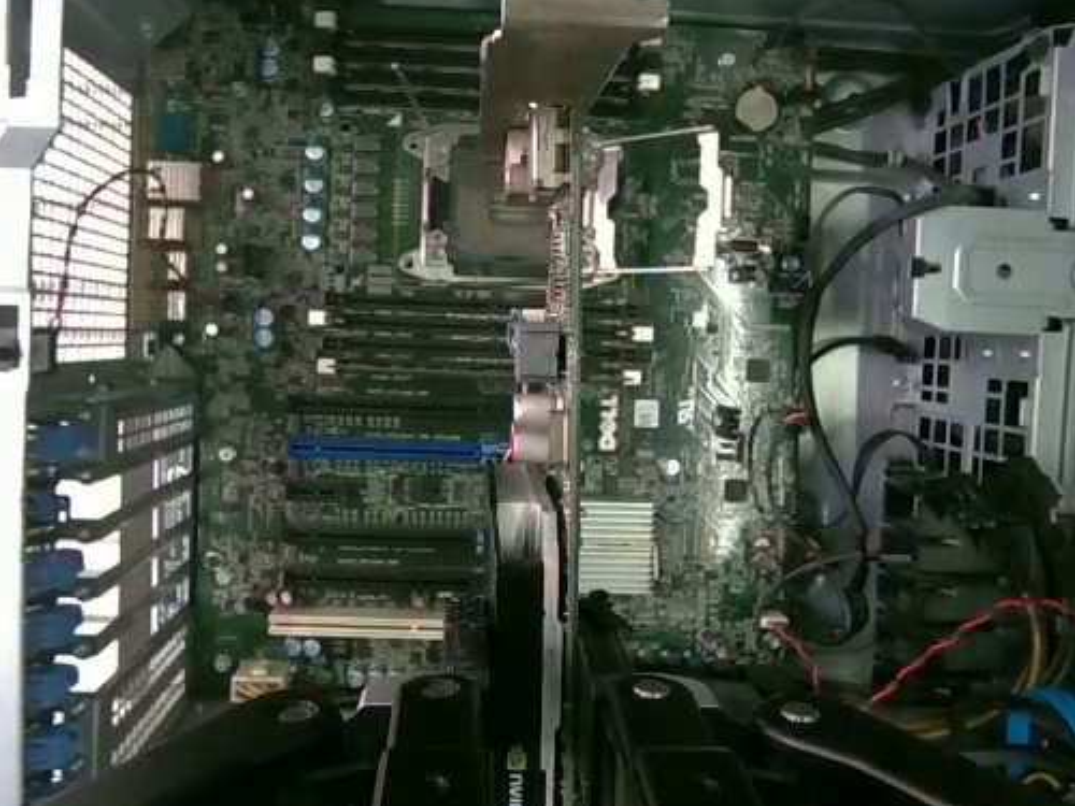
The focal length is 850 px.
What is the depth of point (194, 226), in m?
0.39
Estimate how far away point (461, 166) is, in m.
0.39
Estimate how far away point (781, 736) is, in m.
0.10
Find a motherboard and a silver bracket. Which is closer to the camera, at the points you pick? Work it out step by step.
Motherboard: pixel (362, 271), depth ~ 39.7 cm
Silver bracket: pixel (998, 271), depth ~ 32.5 cm
Comparison: 32.5 < 39.7
Closer to the camera: silver bracket
